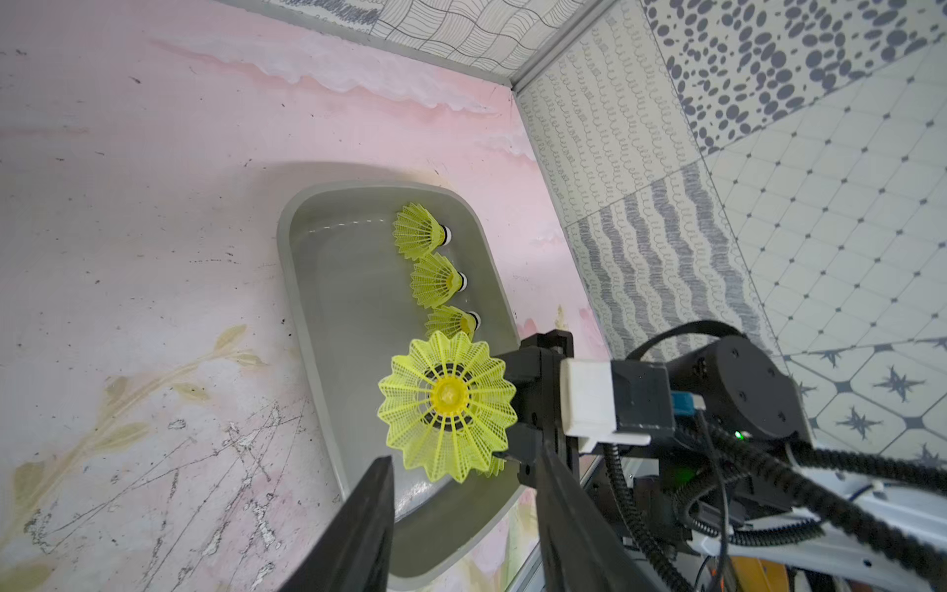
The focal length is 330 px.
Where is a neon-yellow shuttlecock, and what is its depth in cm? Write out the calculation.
Position in the image: (445, 410)
Edge pixels: (381, 405), (512, 408)
Span in the image = sqrt((512 - 381)^2 + (408 - 405)^2) = 131 px
True span: about 6.5 cm
Distance from the camera = focal length * true span / span in the image = 330 * 6.5 / 131 = 16.4 cm
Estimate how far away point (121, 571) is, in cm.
21.8
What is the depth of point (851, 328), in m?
0.51
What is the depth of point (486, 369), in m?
0.17
